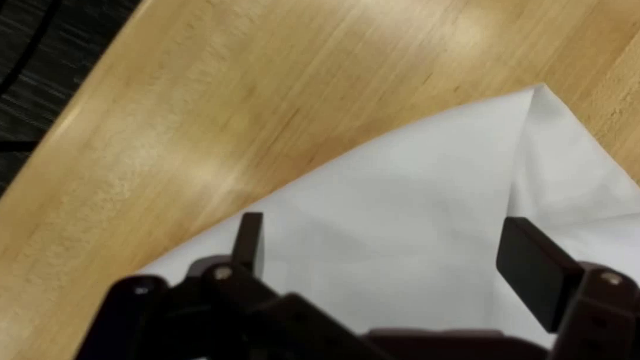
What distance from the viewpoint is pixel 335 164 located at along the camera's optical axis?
0.22 meters

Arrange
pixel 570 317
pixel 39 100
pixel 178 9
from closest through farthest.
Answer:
1. pixel 570 317
2. pixel 178 9
3. pixel 39 100

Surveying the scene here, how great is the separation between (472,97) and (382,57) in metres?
0.05

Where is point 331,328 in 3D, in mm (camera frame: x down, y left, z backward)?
(30, -2, -86)

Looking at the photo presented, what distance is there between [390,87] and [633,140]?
130mm

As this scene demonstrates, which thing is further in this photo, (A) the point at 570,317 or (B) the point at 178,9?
(B) the point at 178,9

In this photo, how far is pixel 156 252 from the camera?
0.721 feet

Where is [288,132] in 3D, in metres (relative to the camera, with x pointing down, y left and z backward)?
(-0.024, 0.016, -0.220)

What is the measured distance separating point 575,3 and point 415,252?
0.15 metres

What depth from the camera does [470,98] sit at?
0.22 metres

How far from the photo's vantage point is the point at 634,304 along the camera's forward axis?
10.8 cm

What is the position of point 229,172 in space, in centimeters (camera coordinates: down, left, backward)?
(-0.4, 4.6, -21.9)

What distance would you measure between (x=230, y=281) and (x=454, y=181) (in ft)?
0.50

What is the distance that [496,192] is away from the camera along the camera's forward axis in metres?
0.23

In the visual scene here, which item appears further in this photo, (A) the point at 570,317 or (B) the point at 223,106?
(B) the point at 223,106

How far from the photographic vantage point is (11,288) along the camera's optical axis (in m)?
0.22

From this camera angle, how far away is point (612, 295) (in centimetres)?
10.9

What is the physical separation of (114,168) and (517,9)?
0.22 meters

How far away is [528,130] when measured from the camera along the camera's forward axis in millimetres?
219

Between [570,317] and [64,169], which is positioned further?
[64,169]

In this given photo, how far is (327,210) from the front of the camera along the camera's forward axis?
22.3cm

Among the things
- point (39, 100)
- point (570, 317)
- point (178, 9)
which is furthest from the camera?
point (39, 100)
